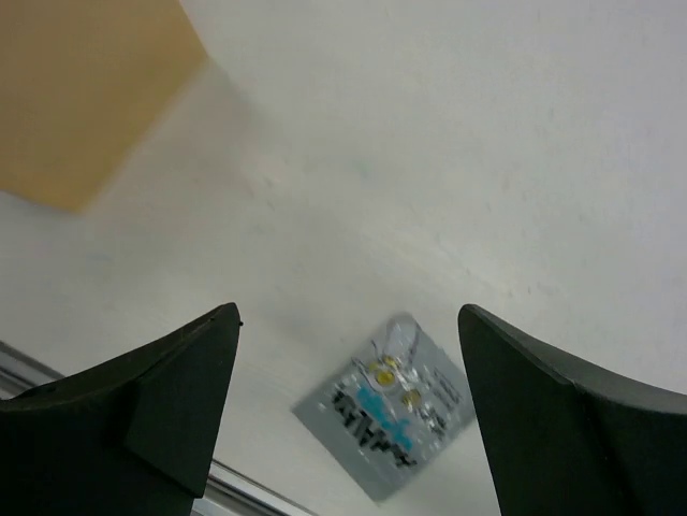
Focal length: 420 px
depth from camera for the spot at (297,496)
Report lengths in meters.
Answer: Depth: 0.289m.
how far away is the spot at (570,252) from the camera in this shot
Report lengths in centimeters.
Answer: Roughly 30.3cm from the viewpoint.
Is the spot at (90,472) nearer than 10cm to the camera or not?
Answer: Yes
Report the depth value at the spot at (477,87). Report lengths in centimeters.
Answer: The spot at (477,87) sits about 31.0cm away.
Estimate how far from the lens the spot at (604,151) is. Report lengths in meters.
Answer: 0.308m or so.
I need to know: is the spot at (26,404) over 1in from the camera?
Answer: Yes
